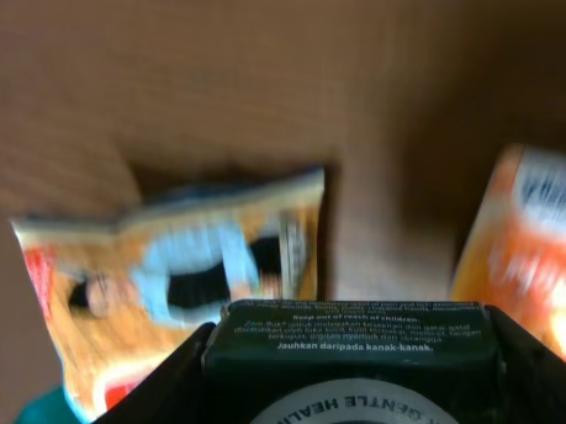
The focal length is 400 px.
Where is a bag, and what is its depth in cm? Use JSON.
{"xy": [138, 275], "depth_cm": 15.1}
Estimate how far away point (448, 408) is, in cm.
6.9
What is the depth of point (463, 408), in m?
0.07
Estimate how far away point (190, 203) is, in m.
0.17
